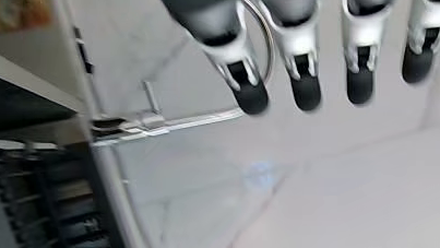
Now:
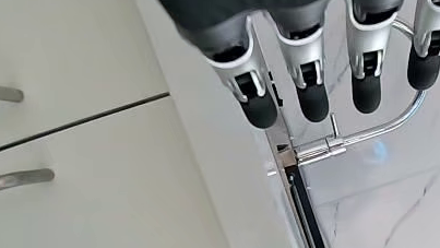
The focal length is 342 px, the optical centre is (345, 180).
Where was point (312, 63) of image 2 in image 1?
moved
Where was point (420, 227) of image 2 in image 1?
[269, 232]
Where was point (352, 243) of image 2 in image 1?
out of view
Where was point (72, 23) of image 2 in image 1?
out of view
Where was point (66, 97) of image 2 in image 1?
out of view
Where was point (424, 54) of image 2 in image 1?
on the gripper
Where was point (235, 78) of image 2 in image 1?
on the gripper
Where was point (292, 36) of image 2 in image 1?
on the gripper
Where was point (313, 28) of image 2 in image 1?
on the gripper
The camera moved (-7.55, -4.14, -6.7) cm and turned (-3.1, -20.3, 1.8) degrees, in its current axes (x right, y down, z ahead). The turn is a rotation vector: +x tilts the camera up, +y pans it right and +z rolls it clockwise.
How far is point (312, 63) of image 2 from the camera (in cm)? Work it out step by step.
Match in image 1: it moved, so can't triangulate
Depth by eye ≈ 13.3 cm
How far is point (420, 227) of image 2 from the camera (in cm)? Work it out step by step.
Match in image 1: (269, 232)
Lens distortion: small
Corrected for the turn = (269, 232) rotated by (3.1, 20.3, -1.8) degrees = (393, 213)
Disparity in x = 393 - 420 = -27 px
Pixels from centre = 393 - 345 = 48 px
Depth = (focal length · move right - pixels from centre · move ahead) / disparity = (342 · (-7.55) - 48 · (-6.7)) / (-27) = (-2582.1 - (-321.6)) / (-27) = -2260.5 / (-27) = 83.7 cm
